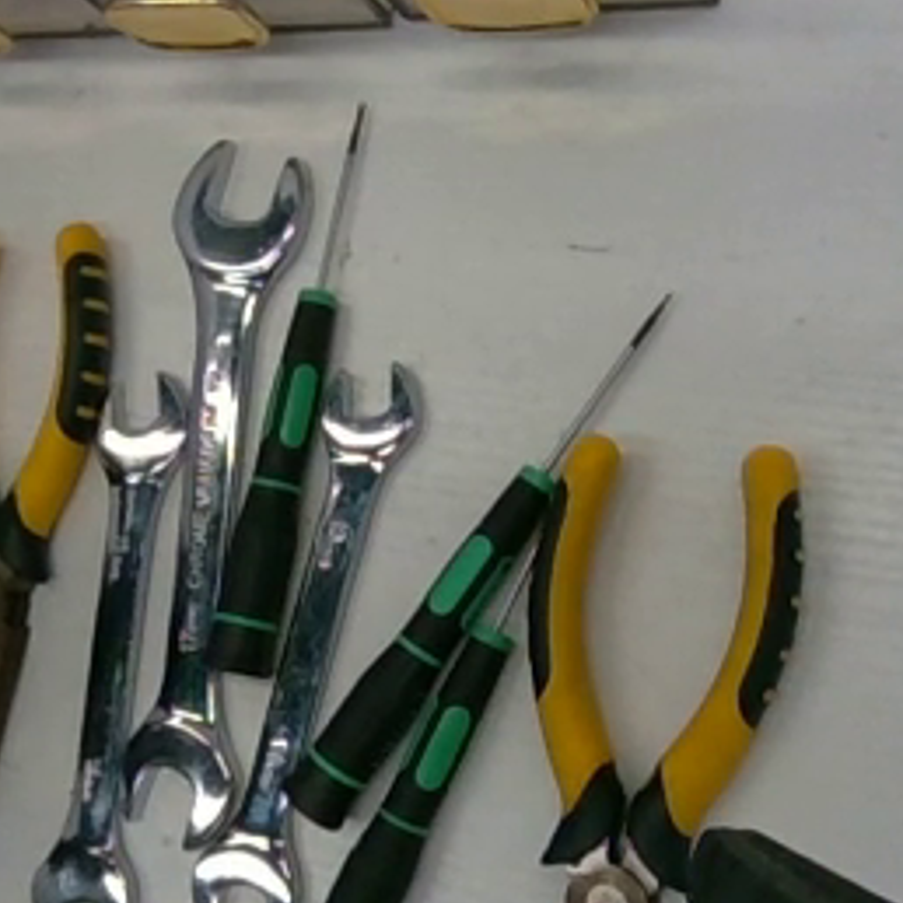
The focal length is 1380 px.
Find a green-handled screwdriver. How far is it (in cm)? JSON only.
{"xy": [393, 691], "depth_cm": 32.7}
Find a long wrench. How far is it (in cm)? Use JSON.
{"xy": [239, 257], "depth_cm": 35.9}
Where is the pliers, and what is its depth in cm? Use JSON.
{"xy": [628, 848], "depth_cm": 30.4}
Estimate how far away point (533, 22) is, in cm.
31.8
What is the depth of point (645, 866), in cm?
30.0
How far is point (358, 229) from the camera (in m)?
0.348
